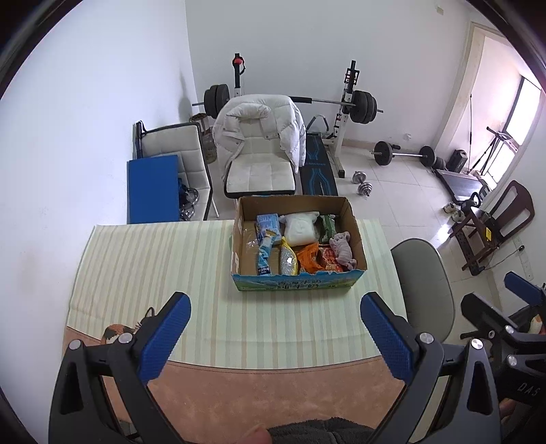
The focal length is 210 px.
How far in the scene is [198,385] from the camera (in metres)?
0.397

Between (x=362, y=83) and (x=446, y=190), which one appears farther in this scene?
(x=446, y=190)

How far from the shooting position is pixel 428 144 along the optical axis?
2077 millimetres

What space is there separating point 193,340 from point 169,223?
41.4 cm

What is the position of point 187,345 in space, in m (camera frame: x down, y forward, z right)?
(0.302, 0.458, -0.230)

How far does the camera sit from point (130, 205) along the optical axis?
91.8 cm

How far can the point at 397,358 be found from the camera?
0.068m

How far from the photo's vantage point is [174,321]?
0.298 feet

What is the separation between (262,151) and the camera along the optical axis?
1377mm

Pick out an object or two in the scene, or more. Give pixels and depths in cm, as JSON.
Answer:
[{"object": "open cardboard box", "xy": [293, 282], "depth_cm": 50.1}, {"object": "striped table", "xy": [153, 259], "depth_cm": 59.9}, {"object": "pink cloth", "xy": [343, 248], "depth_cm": 55.8}, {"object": "white pouch", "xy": [300, 229], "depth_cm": 60.3}]

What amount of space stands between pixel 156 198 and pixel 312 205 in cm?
81.6

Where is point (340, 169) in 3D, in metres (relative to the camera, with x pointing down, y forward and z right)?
(-0.604, 1.911, 0.643)

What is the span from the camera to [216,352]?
1.490ft

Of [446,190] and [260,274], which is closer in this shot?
[260,274]

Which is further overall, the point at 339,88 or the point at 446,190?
the point at 446,190

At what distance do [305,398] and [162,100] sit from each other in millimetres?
1760

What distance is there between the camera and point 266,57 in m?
1.419

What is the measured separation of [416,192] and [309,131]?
1.345m
